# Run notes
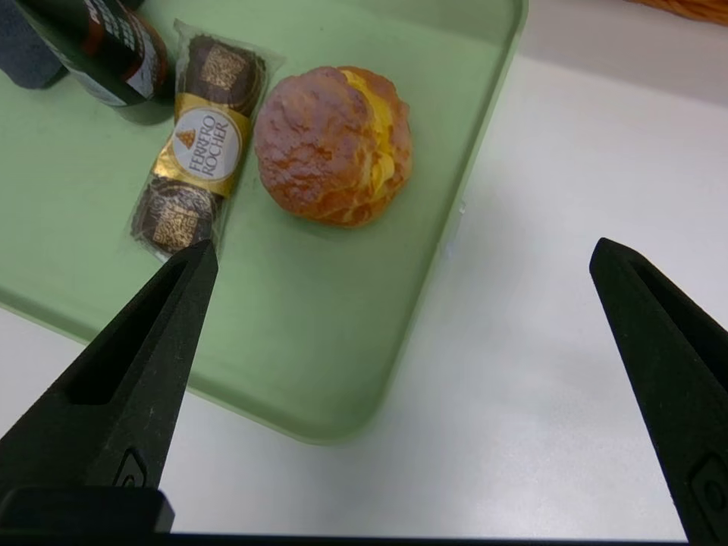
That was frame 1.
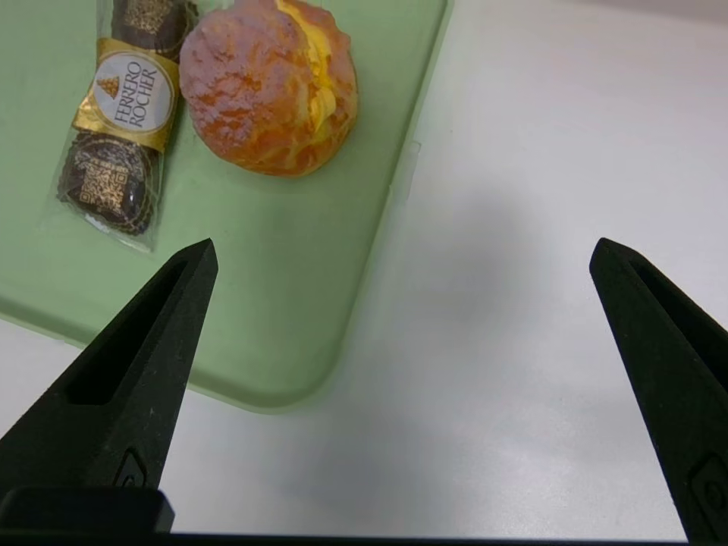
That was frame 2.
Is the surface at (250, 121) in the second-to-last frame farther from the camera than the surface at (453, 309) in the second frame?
Yes.

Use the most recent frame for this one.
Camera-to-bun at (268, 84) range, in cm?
18.8

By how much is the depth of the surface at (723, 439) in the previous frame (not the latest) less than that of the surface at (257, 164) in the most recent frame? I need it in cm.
14.5

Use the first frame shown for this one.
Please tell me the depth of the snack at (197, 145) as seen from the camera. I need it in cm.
24.1

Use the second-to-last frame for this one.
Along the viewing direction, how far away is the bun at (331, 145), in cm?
20.8

